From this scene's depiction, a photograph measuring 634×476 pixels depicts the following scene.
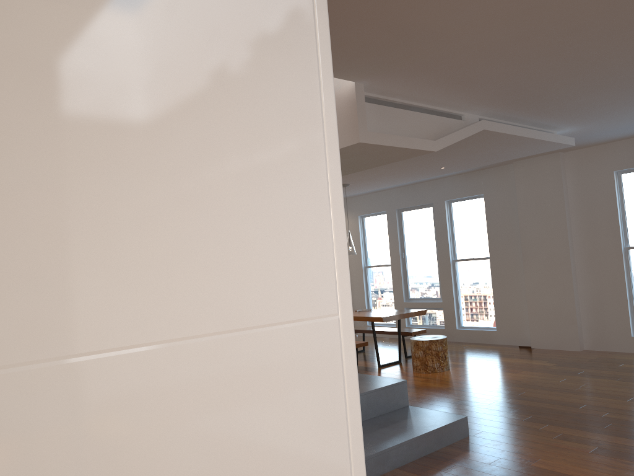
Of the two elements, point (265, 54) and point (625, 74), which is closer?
point (265, 54)

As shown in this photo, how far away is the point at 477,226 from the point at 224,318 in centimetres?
851

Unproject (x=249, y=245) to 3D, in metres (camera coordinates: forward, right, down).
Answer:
(0.78, -0.10, 0.01)

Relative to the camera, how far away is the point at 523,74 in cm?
407

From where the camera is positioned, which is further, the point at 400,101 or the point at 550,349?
the point at 550,349

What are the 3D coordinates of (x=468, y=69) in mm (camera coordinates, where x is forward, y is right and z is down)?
(3879, 1069, -1187)

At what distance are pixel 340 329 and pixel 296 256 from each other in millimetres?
143

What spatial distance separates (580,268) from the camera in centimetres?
745

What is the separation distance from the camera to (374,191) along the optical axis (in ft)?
33.4

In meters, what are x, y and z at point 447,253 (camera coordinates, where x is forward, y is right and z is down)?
(9.12, 2.16, 0.26)

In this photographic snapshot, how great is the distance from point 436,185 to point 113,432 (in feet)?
29.4

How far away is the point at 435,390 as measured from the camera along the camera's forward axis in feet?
19.1

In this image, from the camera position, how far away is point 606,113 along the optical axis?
5.51 m

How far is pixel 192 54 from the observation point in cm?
75

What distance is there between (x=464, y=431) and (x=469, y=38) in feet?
9.39

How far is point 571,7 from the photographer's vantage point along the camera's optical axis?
9.83 ft

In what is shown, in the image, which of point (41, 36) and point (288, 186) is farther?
point (288, 186)

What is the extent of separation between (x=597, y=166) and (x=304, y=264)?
7480 mm

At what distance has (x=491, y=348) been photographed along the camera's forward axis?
26.7 ft

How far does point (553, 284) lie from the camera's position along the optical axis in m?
7.62

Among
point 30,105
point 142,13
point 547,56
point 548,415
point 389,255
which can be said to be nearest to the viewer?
point 30,105

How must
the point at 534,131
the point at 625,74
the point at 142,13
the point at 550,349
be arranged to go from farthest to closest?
the point at 550,349 > the point at 534,131 > the point at 625,74 > the point at 142,13

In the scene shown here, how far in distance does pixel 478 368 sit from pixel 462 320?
2.29 meters
